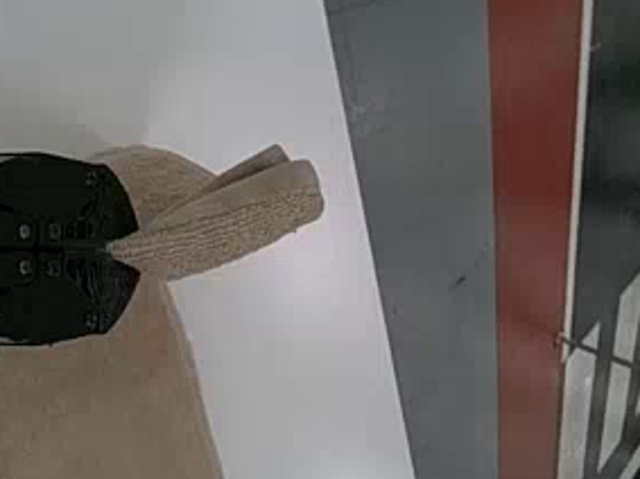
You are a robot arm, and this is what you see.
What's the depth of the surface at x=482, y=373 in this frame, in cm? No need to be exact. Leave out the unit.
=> 270
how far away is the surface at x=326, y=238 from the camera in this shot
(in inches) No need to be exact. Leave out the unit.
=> 20
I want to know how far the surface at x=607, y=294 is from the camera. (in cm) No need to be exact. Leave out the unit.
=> 375
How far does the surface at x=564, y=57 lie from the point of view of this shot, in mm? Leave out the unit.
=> 2427
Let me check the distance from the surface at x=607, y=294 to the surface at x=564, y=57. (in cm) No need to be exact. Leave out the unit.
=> 210
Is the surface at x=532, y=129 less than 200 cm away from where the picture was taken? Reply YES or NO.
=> NO
